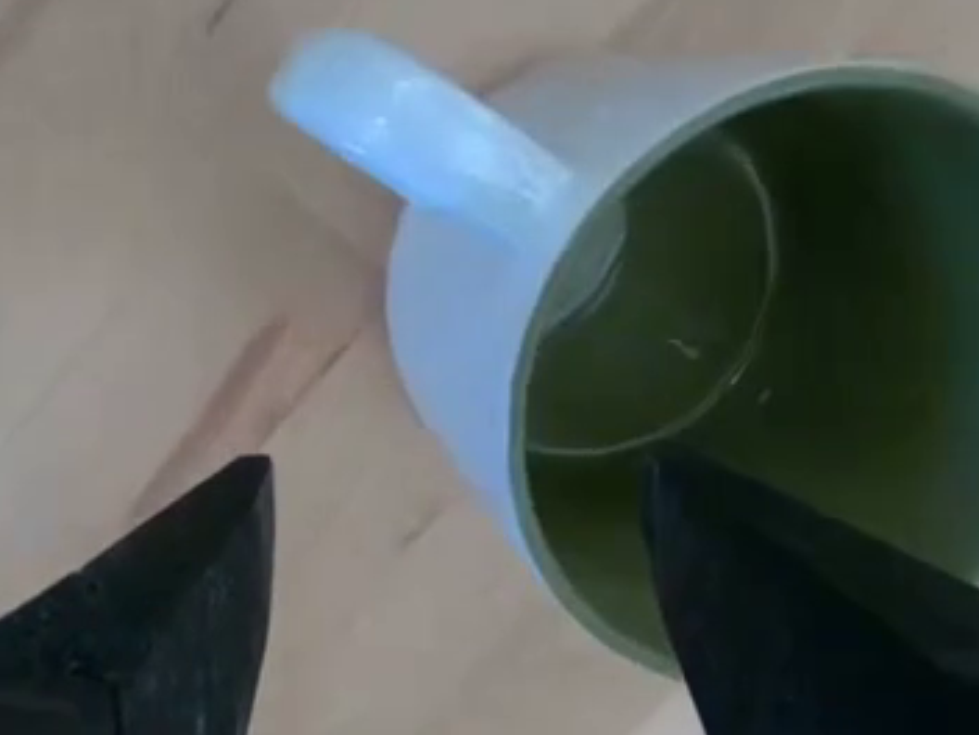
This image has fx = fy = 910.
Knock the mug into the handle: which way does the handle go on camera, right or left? left
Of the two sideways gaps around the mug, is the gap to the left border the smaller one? no
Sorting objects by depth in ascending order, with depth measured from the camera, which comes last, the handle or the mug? the mug
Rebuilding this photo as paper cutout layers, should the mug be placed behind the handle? yes
